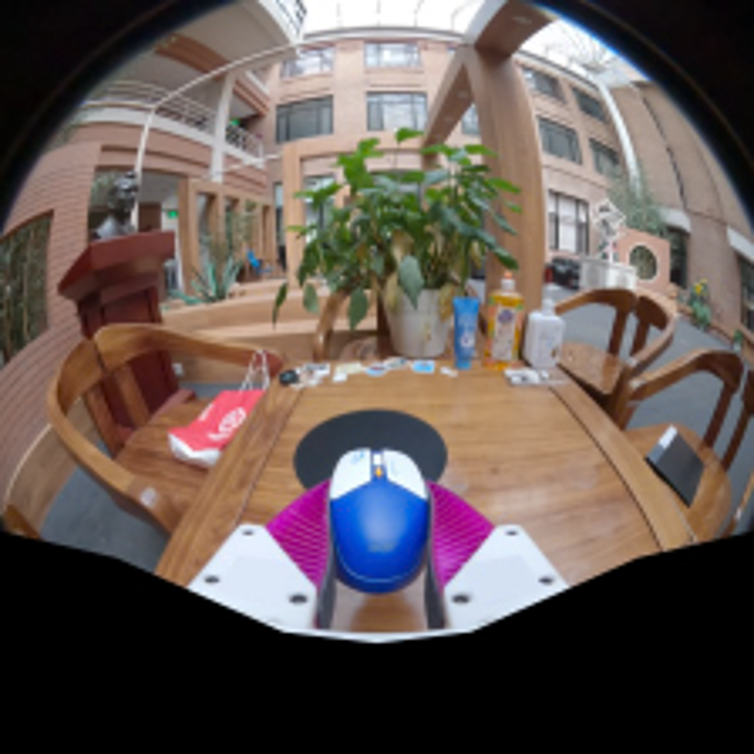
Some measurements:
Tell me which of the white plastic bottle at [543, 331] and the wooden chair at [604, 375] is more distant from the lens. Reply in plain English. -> I'd go with the wooden chair.
